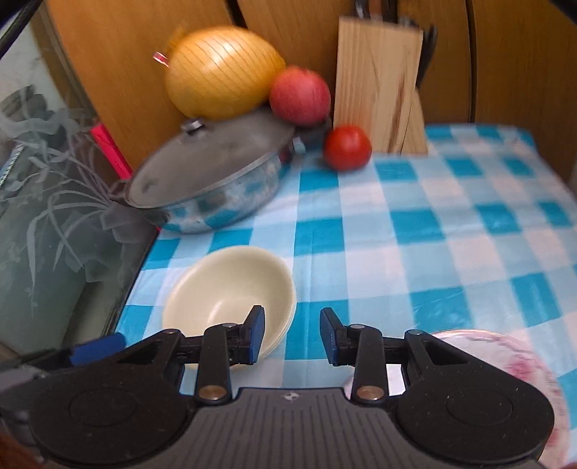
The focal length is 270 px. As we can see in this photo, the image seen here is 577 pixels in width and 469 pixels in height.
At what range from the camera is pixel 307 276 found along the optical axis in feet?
0.877

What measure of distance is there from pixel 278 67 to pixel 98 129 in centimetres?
55.9

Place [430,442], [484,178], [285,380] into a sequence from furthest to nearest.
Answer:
[484,178]
[285,380]
[430,442]

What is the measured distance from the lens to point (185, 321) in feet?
0.727

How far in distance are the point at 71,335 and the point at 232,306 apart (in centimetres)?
62.7

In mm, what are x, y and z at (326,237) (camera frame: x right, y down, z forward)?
(40, -14, 296)

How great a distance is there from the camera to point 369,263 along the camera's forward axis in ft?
0.851

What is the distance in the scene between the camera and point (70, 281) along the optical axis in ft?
1.732

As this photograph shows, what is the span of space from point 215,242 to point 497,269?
330mm

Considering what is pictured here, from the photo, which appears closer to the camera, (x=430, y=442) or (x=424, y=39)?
(x=430, y=442)

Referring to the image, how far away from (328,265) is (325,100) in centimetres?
20.9

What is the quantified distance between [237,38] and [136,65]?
26.1 centimetres

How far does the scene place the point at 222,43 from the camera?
0.258m

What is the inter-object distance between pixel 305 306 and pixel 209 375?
0.187 m

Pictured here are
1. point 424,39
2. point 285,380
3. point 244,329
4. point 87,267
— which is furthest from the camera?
point 87,267

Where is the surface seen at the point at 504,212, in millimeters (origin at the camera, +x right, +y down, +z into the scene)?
(267, -48, 254)

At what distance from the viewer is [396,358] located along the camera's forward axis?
8.7cm

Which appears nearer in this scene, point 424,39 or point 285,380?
point 285,380

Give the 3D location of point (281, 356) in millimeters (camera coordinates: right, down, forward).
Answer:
(-8, 90, 217)

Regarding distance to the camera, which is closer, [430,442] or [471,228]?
[430,442]

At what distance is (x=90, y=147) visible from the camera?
0.570 metres

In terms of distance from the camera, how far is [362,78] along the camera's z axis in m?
0.303

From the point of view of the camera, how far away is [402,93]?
302 mm
